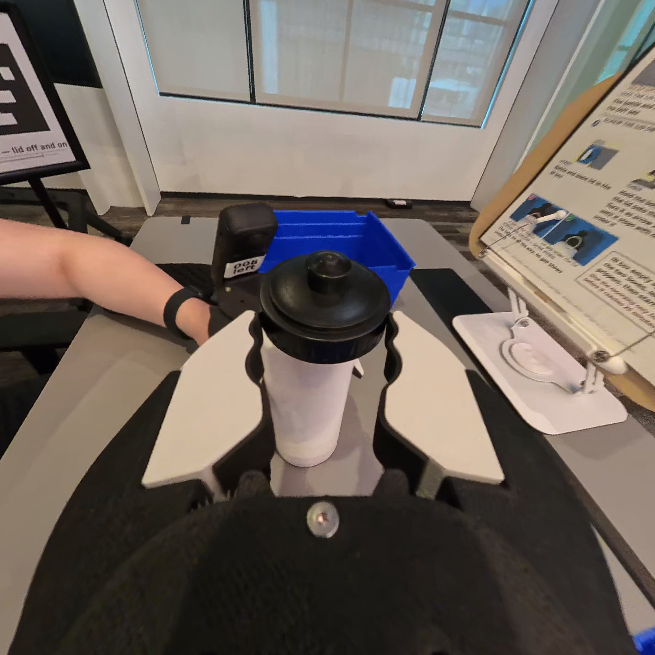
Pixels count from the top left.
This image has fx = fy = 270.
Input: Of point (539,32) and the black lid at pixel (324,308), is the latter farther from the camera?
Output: Nope
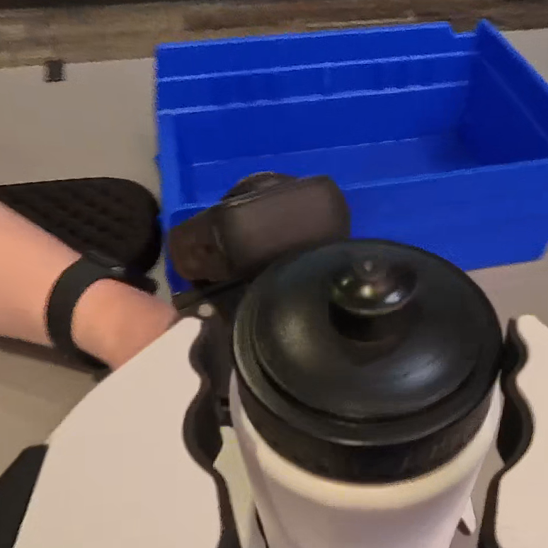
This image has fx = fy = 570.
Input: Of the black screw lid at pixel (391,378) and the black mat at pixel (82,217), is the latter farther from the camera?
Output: Yep
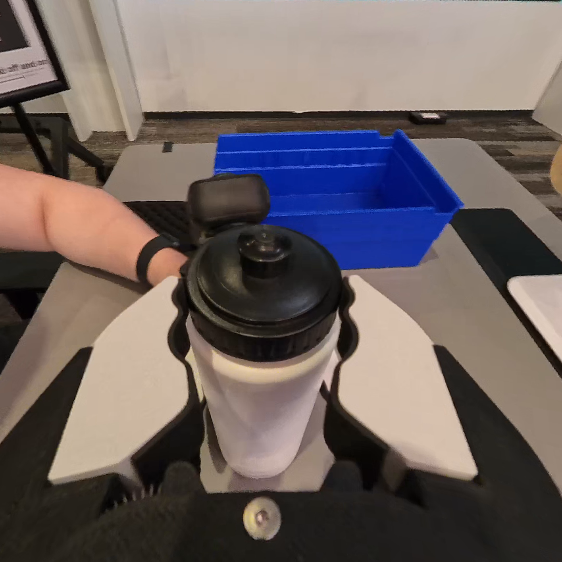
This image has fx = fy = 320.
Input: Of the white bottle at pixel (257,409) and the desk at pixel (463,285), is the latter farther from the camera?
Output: Yep
